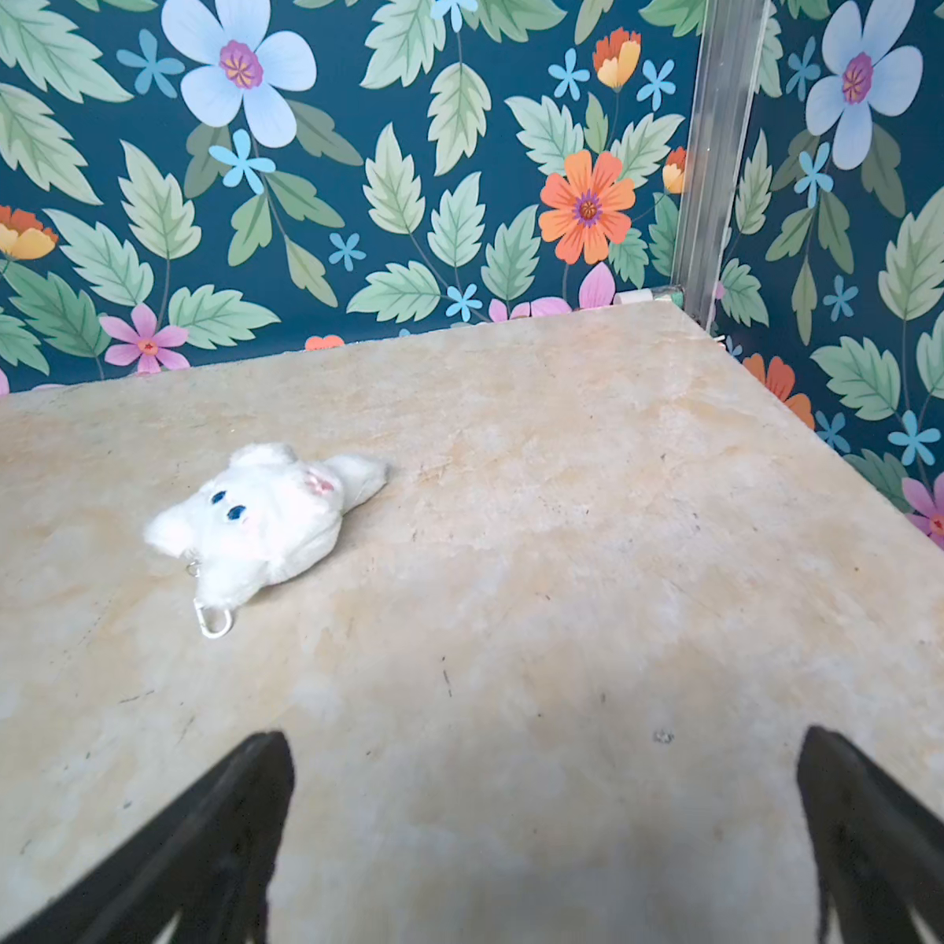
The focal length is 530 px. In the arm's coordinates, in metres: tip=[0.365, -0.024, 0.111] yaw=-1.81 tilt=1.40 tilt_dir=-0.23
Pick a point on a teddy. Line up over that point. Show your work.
Teddy: at (256, 525)
Where the gripper would land: below the image
Error right in the image: about -0.126 m
Error up in the image: about 0.128 m
Image right, in the arm's axes = (cos(yaw), sin(yaw)) = (cos(-1.81), sin(-1.81)) = (-0.237, -0.972)
Image up, in the arm's axes = (-sin(yaw), cos(yaw)) = (0.972, -0.237)
Move = error right * image right + error up * image up = -0.126 * (-0.237, -0.972) + 0.128 * (0.972, -0.237) = (0.154, 0.092) m
Target = tip + move = (0.365, -0.024) + (0.154, 0.092) = (0.519, 0.068) m
Distance to move = sqrt(0.154^2 + 0.092^2) = 0.179 m
Lined up to begin with (within 0.02 m)? 0.179 >= 0.02, so no
